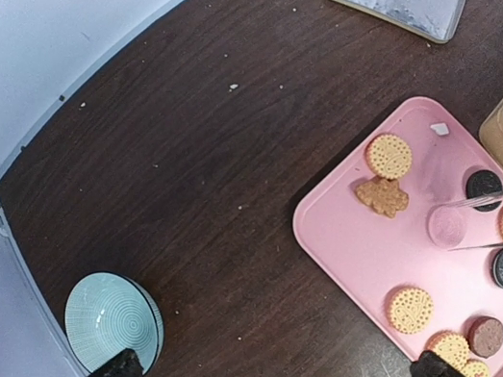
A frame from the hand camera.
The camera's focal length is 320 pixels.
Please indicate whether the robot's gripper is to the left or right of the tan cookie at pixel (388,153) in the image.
left
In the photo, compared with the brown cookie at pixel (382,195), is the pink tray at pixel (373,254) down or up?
down
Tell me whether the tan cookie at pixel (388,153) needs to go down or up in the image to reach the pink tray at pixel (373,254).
down
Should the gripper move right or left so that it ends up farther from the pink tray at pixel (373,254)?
left
